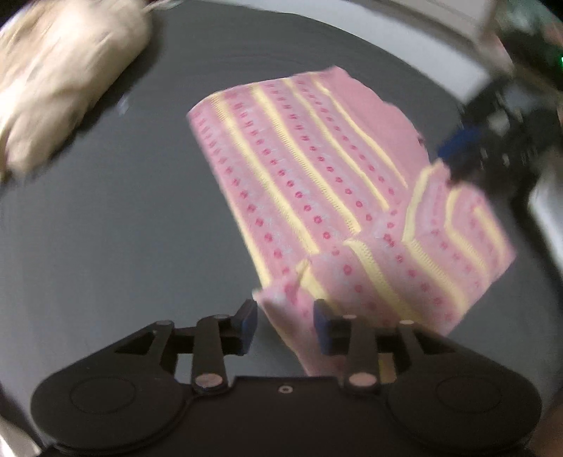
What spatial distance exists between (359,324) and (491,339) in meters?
0.217

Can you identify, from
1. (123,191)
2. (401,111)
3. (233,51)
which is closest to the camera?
(123,191)

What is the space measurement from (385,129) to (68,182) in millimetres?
432

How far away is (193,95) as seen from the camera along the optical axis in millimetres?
343

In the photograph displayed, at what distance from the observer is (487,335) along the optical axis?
0.196 m

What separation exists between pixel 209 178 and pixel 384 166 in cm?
19.5

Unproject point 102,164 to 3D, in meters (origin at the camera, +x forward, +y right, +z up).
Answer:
(0.274, -0.242, 0.100)

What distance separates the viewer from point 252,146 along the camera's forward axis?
10.93 inches

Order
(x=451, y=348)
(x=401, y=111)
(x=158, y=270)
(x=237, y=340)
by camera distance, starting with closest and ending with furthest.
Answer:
(x=451, y=348)
(x=237, y=340)
(x=158, y=270)
(x=401, y=111)

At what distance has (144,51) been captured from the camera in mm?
450

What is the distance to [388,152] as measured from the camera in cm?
28.3

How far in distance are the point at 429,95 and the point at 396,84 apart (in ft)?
0.226

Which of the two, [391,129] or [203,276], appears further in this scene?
[391,129]

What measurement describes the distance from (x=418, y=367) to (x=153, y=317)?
0.682 ft

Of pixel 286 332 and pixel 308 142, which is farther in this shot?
pixel 308 142

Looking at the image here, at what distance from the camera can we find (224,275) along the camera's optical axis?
221 millimetres

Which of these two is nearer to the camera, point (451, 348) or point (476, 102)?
point (451, 348)

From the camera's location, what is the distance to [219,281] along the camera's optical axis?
0.217m

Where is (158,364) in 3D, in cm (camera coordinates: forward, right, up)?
(6.1, -3.6, -3.5)

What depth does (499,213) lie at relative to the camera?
0.888ft

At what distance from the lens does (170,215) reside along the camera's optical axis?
0.245 metres

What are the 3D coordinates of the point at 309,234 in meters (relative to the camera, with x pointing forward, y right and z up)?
(0.233, 0.021, 0.005)

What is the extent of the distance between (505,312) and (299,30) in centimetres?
70.4
